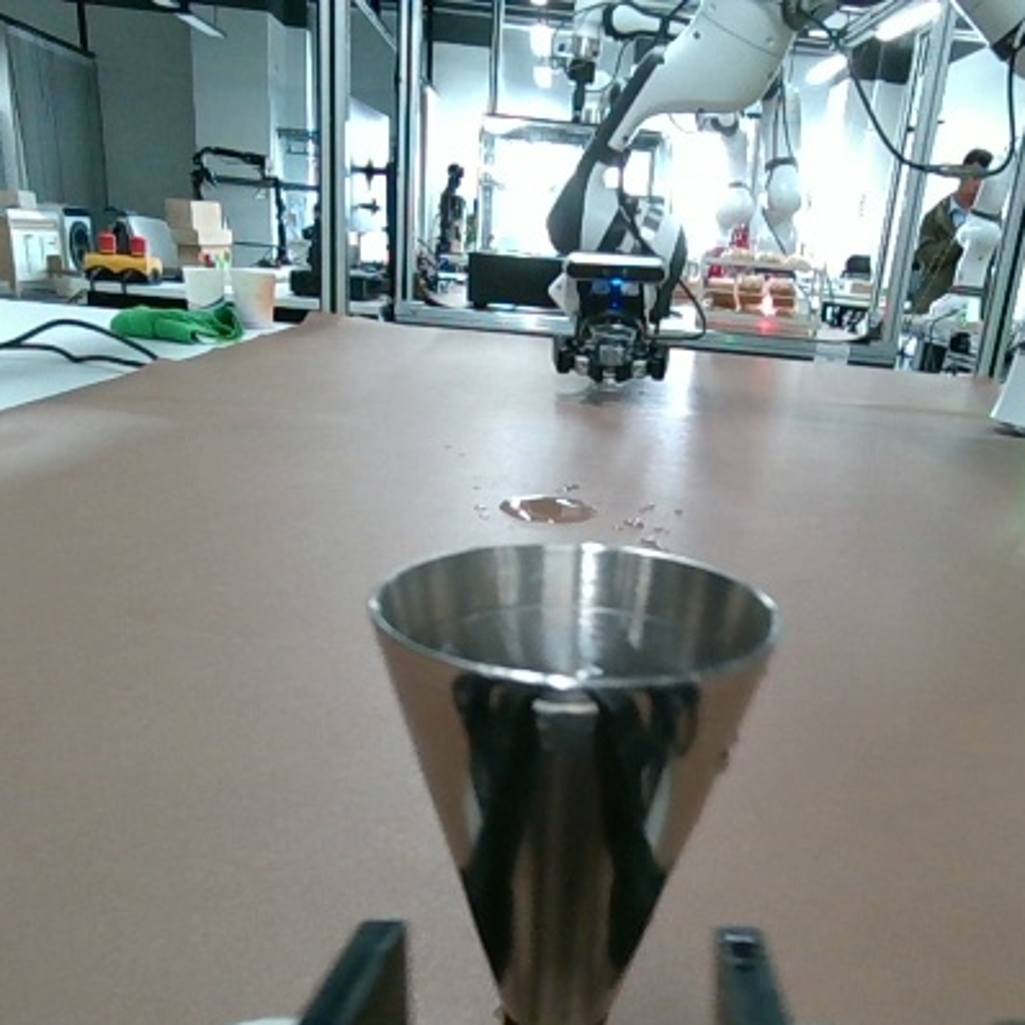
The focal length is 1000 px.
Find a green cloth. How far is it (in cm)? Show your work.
Pixel: (176, 320)
Edges: (112, 323), (238, 323)
Span in the image = 238 - 112 = 126 px
Actual span ≈ 16.5 cm
Distance from the camera = focal length · actual span / span in the image = 1000 · 16.5 / 126 = 131.0 cm
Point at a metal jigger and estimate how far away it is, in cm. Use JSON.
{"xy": [593, 753], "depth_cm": 11.6}
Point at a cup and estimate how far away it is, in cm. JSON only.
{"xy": [256, 284], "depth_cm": 159.5}
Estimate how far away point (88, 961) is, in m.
0.219
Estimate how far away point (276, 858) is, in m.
0.263
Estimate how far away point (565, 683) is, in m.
0.116
